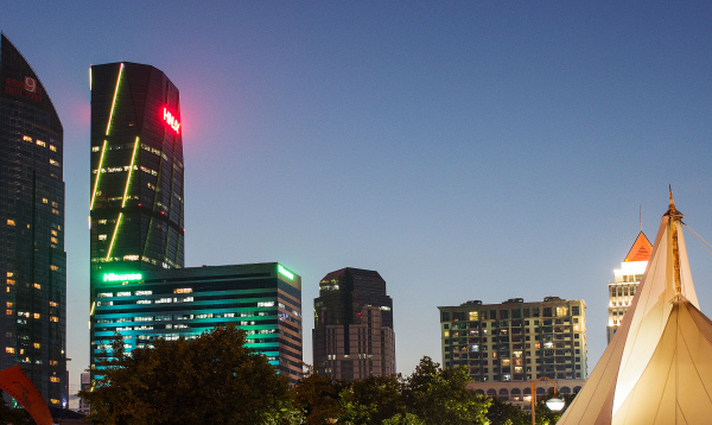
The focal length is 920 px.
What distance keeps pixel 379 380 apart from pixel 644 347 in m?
26.2

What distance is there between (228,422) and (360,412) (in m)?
16.9

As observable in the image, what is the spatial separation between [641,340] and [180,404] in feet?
84.1

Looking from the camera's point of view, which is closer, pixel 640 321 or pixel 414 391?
pixel 640 321

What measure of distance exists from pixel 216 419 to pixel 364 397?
22.6m

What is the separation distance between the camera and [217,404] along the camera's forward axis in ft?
155

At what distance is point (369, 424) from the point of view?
62562 mm

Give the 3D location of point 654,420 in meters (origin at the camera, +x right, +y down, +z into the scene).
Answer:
(15.08, 10.57, 46.87)

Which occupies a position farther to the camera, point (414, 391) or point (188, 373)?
point (414, 391)

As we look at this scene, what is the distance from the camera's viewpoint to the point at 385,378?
70.3m

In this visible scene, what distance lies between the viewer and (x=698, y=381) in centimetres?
4698

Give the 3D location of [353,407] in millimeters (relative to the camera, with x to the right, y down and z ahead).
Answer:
(-214, 13464, 62805)

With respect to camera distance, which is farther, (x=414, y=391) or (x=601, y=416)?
(x=414, y=391)

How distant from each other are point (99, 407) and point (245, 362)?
9457mm

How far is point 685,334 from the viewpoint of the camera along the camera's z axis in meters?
49.3

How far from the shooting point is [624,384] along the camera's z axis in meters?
51.2

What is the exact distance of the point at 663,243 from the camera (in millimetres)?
53625

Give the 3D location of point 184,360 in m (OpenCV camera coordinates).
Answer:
(-9.02, 7.78, 47.65)

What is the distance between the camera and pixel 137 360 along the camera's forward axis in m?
47.6

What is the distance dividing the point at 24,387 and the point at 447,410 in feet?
89.8

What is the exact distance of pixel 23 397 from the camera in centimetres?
4739
